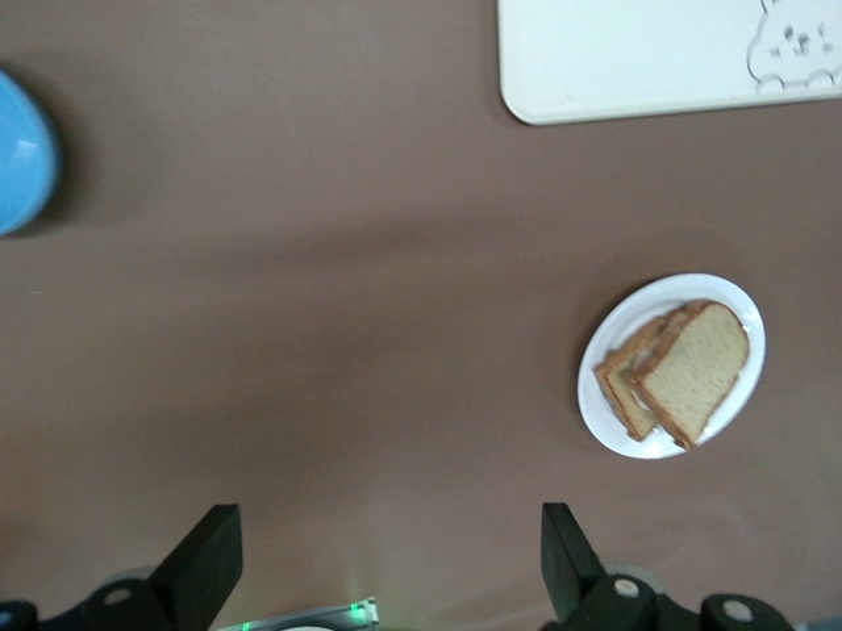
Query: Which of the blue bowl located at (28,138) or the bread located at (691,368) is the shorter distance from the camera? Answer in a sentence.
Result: Of the blue bowl located at (28,138) and the bread located at (691,368), the lower depth value goes to the blue bowl.
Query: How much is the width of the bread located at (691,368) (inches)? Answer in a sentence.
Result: In reality, the bread located at (691,368) is 5.3 inches wide.
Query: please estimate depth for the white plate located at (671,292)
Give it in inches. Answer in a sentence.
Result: The white plate located at (671,292) sits 20.7 inches from the camera.
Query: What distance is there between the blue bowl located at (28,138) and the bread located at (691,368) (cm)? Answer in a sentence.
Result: The distance separating the blue bowl located at (28,138) and the bread located at (691,368) is roughly 62.3 centimetres.
